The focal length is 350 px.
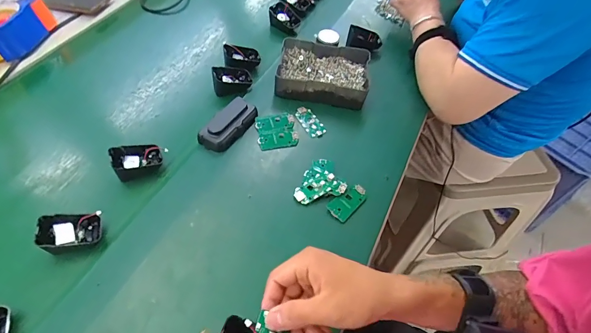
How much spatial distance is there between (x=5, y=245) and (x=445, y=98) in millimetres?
892

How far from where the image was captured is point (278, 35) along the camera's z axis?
29.82 inches

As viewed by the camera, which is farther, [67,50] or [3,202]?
[67,50]

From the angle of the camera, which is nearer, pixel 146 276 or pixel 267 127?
pixel 146 276

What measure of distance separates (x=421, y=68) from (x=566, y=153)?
0.796m

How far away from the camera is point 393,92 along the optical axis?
64.8 cm

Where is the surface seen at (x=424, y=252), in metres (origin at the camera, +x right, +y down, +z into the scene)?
(0.388, 0.261, 1.062)

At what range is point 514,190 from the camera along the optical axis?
2.839 ft

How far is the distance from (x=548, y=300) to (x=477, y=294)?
6.6 cm

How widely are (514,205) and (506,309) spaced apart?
2.116 feet

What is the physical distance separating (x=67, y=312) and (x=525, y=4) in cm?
71.8

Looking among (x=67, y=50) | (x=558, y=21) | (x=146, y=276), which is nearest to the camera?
(x=146, y=276)

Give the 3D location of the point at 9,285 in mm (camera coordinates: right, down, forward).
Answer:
(-582, 242, 667)

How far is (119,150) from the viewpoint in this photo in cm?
47.9

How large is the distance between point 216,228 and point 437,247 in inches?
32.93

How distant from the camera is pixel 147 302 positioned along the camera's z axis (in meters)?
0.389

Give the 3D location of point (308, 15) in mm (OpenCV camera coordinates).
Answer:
(29, -356, 824)

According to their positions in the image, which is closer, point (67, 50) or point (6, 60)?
point (6, 60)

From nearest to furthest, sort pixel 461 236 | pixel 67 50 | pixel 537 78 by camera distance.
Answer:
1. pixel 537 78
2. pixel 67 50
3. pixel 461 236

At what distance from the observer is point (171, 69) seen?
658 mm

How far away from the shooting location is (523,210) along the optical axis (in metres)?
0.936

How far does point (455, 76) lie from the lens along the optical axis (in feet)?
1.955

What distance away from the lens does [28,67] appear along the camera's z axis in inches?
26.21
